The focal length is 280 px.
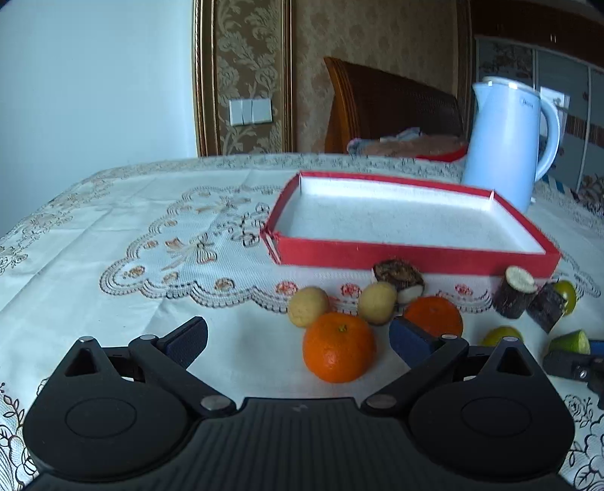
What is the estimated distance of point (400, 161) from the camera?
24.61 inches

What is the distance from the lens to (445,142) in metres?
1.496

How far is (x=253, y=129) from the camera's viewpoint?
0.974 metres

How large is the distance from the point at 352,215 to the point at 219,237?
0.539 ft

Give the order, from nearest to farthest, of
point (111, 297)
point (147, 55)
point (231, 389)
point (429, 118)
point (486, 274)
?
1. point (231, 389)
2. point (111, 297)
3. point (486, 274)
4. point (147, 55)
5. point (429, 118)

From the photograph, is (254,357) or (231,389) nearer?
(231,389)

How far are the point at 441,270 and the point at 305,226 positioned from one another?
157 millimetres

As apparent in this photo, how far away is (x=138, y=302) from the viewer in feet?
0.685

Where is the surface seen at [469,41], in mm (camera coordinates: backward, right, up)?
(-2056, 1902, 2348)

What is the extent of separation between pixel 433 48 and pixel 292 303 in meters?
2.489

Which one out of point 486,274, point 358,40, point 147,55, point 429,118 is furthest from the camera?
point 429,118

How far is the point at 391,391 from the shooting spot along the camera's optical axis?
0.064 metres

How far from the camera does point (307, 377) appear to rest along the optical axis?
15.8 centimetres

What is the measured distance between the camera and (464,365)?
3.24 inches

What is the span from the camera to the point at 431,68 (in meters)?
1.728

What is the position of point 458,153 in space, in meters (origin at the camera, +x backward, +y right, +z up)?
(-1.384, 0.926, 0.567)

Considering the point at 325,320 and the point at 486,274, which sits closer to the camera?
the point at 325,320

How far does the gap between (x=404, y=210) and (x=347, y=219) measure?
3.56 inches

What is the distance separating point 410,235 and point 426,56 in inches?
85.37

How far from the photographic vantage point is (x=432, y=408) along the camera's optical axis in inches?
2.11

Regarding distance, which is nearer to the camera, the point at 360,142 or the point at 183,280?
the point at 183,280

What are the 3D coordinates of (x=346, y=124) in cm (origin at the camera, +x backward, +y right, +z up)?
(-116.3, 21.4, 56.5)

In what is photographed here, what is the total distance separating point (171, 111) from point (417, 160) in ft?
2.516
